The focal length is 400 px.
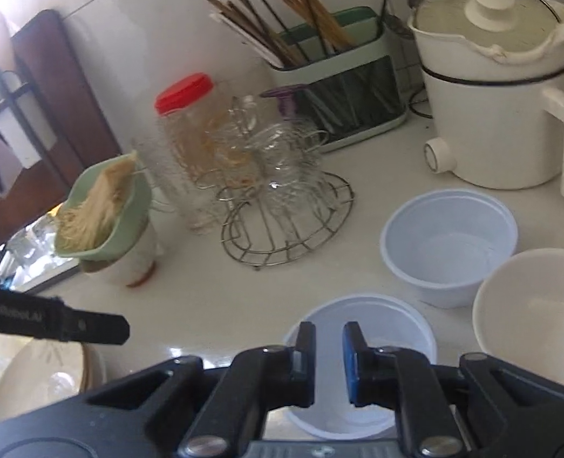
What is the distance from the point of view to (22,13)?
1.586 feet

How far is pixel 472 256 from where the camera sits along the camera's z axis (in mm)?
340

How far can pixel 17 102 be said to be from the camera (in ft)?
1.41

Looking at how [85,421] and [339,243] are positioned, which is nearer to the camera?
[85,421]

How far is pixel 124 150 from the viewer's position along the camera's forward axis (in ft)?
2.12

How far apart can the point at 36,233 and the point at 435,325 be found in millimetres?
642

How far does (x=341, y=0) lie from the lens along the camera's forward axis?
1.736 feet

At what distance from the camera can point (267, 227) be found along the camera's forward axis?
487mm

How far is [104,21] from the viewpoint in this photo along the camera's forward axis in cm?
51.7

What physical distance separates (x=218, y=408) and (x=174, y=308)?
1.313ft

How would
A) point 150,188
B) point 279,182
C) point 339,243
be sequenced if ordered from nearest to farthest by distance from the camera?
point 279,182 → point 339,243 → point 150,188

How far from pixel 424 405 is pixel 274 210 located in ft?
1.09

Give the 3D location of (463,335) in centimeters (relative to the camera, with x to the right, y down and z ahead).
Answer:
(14.5, 8.6, 28.8)

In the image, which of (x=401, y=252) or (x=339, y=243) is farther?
(x=339, y=243)

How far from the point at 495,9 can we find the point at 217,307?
1.366 feet

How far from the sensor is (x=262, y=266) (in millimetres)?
438

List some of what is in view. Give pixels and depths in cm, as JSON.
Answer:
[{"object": "chopstick holder", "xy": [335, 80], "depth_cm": 50.7}, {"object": "white ceramic bowl", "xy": [554, 318], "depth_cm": 25.9}]

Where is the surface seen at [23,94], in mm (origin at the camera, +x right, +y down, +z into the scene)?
(-364, -184, 446)
